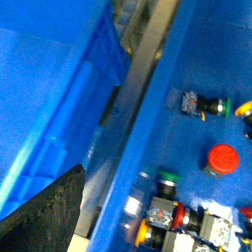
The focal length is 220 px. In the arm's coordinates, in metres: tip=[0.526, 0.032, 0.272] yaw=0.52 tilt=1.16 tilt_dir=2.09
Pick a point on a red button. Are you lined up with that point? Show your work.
Red button: at (221, 158)
Where the gripper would land if lowered vertically: (151, 242)
Gap right in the image ~ 0.080 m
Gap up in the image ~ 0.081 m
Image right, in the arm's axes = (cos(yaw), sin(yaw)) = (cos(0.52), sin(0.52)) = (0.868, 0.497)
Image up, in the arm's axes = (-sin(yaw), cos(yaw)) = (-0.497, 0.868)
Move = gap right * image right + gap up * image up = 0.080 * (0.868, 0.497) + 0.081 * (-0.497, 0.868) = (0.029, 0.110) m
New position = tip + move = (0.526, 0.032) + (0.029, 0.110) = (0.555, 0.142) m
Distance to move = sqrt(0.029**2 + 0.110**2) = 0.114 m
Lined up (within 0.02 m)? 0.114 >= 0.02, so no
